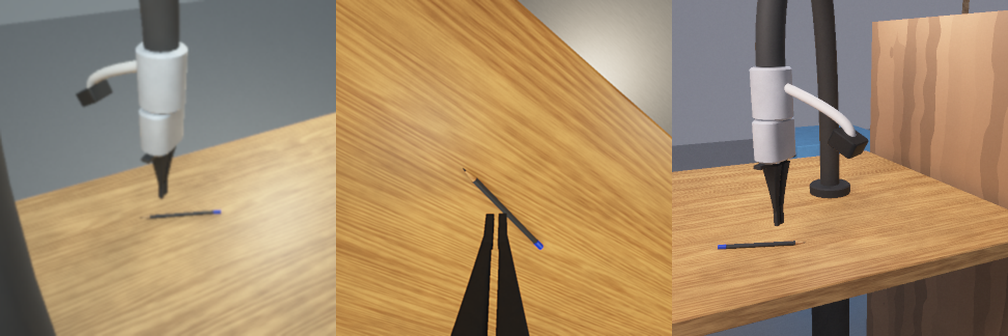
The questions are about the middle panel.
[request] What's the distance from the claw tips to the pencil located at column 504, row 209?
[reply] About 0.043 m.
